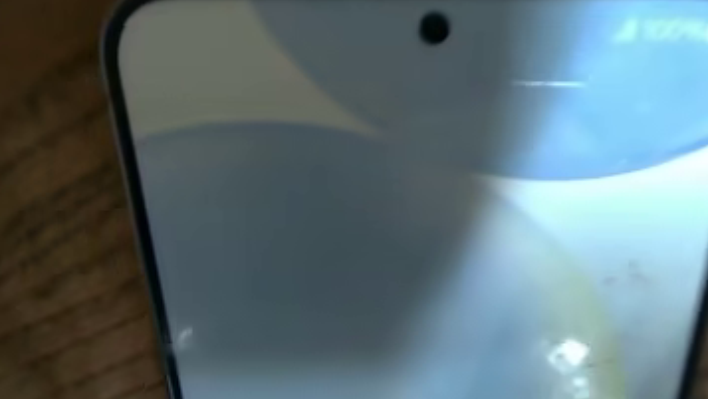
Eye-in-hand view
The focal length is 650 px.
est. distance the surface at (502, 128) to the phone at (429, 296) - 0.03 m.
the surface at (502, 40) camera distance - 0.08 m.
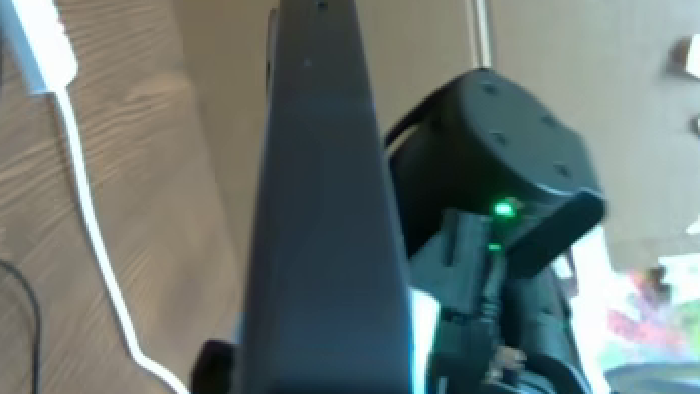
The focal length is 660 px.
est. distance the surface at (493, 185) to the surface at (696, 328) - 1.03 m.
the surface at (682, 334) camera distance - 1.10 m.
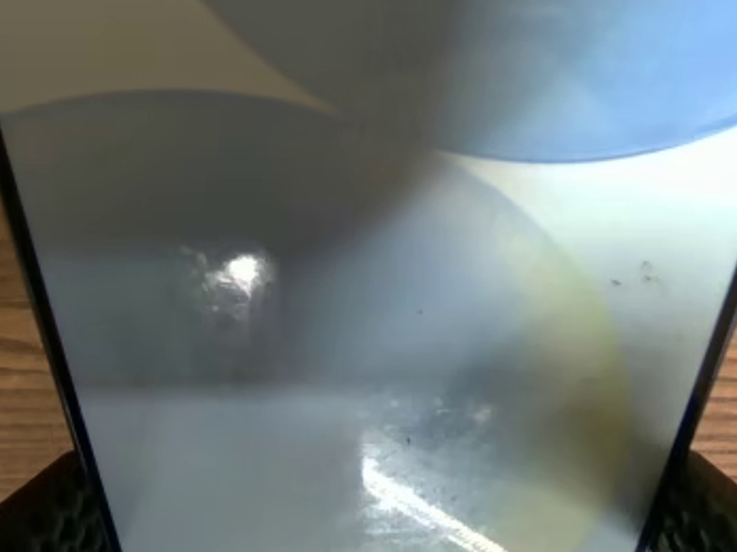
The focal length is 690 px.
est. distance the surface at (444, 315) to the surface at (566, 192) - 0.02 m.
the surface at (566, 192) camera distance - 0.07 m.
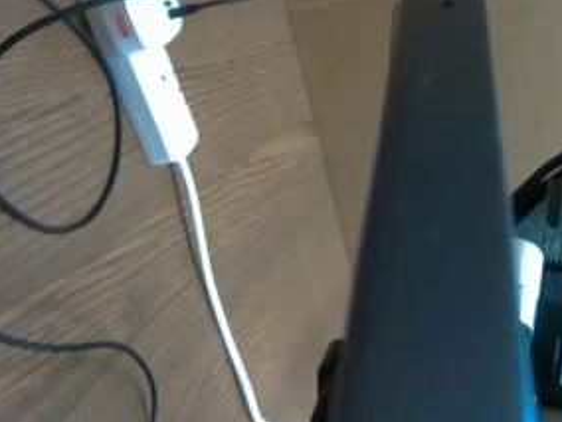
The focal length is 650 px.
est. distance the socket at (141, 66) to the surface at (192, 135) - 0.08 m.
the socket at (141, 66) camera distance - 0.59 m.
